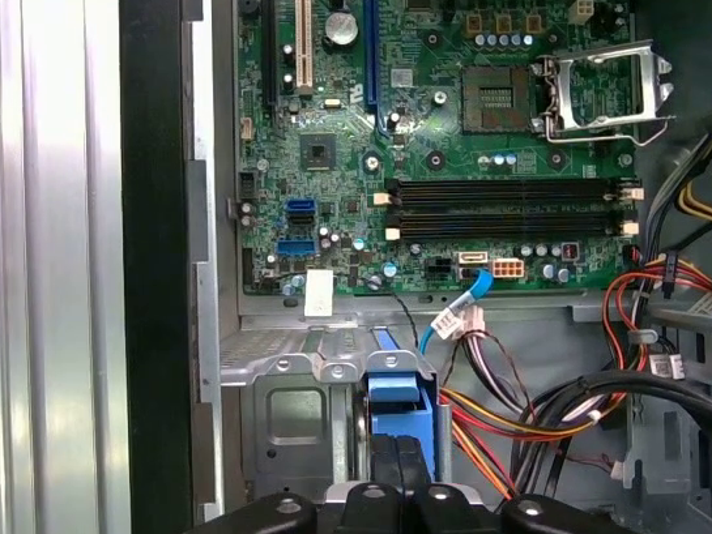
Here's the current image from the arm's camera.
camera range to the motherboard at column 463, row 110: 319 mm
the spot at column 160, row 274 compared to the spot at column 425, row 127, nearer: the spot at column 160, row 274
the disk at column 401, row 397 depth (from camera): 172 mm
